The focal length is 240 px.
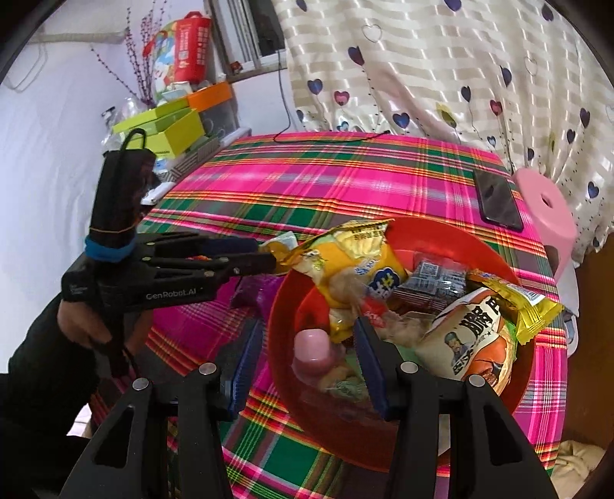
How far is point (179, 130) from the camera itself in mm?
521

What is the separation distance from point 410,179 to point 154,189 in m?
0.672

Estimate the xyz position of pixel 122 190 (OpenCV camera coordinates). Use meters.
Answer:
(-0.111, -0.042, 0.106)

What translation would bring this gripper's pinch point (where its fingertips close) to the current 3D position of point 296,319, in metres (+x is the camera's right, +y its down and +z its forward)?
(-0.011, 0.016, 0.078)

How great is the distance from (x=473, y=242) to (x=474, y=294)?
3.92 inches

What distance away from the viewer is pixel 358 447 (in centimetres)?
12.5

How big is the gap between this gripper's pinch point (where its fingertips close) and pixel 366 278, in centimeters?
6.4

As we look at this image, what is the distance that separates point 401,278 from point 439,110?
1.719 ft

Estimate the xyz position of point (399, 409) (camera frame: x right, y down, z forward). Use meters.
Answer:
(0.030, 0.049, 0.062)

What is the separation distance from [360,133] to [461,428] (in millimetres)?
618

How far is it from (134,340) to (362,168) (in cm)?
42.5

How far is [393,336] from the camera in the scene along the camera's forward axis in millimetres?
134

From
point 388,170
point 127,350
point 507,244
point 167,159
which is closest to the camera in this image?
point 127,350

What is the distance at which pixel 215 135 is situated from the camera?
66.3 centimetres

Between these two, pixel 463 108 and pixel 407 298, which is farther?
pixel 463 108

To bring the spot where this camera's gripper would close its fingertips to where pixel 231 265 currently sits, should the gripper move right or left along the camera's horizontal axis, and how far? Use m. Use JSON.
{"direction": "left", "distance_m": 0.057}

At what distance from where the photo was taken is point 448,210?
0.291 meters

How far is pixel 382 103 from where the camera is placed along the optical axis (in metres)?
0.523

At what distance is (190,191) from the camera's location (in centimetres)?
47.4

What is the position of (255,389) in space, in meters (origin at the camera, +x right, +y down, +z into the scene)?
(-0.046, 0.114, 0.186)

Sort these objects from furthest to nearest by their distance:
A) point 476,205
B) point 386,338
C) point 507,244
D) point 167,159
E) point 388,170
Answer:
point 167,159 → point 388,170 → point 476,205 → point 507,244 → point 386,338

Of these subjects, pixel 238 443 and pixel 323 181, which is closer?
pixel 238 443

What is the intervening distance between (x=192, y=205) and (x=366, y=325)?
0.435m

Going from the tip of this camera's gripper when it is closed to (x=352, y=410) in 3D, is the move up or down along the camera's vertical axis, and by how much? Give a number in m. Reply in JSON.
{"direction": "down", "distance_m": 0.072}

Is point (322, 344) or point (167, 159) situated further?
point (167, 159)

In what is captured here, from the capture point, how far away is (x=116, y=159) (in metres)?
0.097

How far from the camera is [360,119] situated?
1.954 ft
